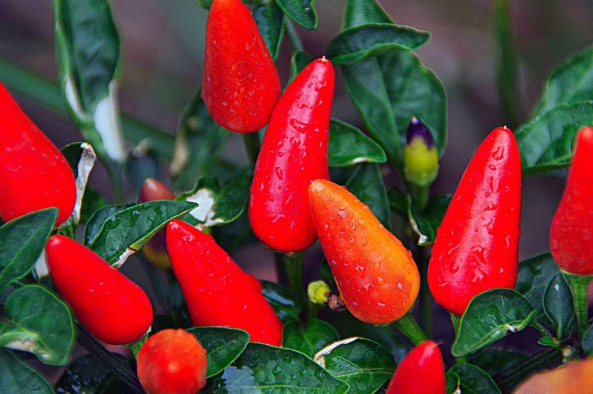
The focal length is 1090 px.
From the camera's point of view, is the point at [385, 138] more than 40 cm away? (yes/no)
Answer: no
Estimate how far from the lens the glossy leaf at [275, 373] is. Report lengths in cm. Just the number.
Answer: 21.0
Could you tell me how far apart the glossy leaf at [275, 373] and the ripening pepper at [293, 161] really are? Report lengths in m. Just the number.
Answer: 0.041
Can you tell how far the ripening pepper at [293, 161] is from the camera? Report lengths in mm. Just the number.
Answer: 213
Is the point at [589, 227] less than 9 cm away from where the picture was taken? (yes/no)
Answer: no
